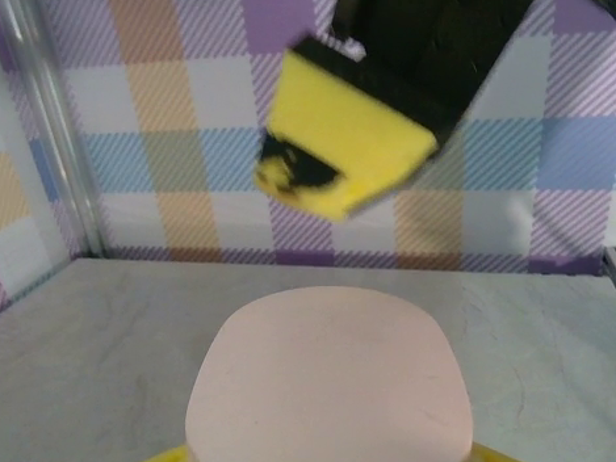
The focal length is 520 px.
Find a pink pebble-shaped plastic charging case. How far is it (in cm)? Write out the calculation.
Location: (330, 414)
Edge pixels: (187, 441), (472, 441)
Apparent span = 472 − 187 = 285 px
Real span ≈ 3.5 cm
Depth = focal length × real span ÷ apparent span = 520 × 3.5 ÷ 285 = 6.4 cm
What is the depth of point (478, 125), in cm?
61.5
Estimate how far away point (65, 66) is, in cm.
69.4
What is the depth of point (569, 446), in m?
0.37
